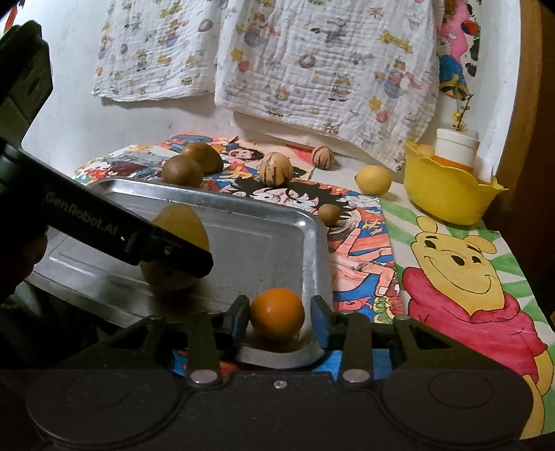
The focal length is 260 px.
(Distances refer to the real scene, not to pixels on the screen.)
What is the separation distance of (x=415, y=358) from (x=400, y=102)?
1.705ft

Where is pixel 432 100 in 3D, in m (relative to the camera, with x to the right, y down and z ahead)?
(0.307, -0.282, 0.405)

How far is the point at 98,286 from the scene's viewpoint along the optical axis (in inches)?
6.66

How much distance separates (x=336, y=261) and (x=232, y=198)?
0.462 feet

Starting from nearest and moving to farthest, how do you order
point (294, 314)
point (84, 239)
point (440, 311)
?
1. point (84, 239)
2. point (294, 314)
3. point (440, 311)

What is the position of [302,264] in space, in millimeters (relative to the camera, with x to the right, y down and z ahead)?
(20, 23, 238)

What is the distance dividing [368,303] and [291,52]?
20.19 inches

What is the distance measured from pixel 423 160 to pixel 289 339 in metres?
0.355

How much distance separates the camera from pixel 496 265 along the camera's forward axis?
0.939 feet

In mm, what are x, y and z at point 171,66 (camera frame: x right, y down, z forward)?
(-285, -453, 524)

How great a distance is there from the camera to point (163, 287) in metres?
0.161

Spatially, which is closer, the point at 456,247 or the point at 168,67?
the point at 456,247

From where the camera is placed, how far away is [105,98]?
2.083 ft

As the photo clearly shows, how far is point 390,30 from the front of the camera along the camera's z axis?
0.355 metres

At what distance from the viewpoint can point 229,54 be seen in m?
0.434

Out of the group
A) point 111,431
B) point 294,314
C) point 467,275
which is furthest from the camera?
point 467,275

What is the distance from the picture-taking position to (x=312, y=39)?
1.374ft

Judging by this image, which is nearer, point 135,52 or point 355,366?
point 355,366

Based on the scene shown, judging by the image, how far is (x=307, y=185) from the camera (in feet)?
1.381

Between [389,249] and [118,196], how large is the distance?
335 mm

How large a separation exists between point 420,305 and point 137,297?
0.786 ft

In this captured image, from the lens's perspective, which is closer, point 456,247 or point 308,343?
point 308,343

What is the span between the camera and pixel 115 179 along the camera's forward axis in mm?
298
